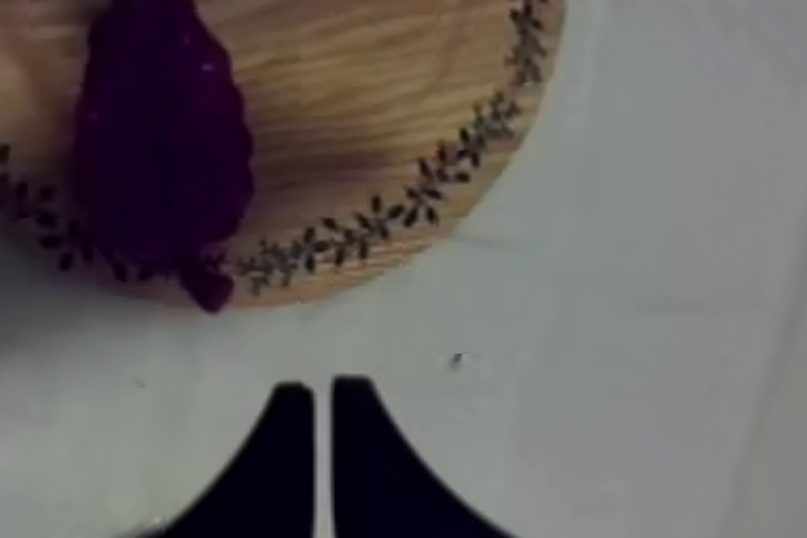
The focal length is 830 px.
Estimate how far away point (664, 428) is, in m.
0.44
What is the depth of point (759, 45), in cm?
42.0
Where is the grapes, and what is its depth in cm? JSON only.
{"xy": [157, 126], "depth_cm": 26.9}
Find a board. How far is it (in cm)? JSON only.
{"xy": [365, 1], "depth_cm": 33.4}
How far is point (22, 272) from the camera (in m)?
0.30
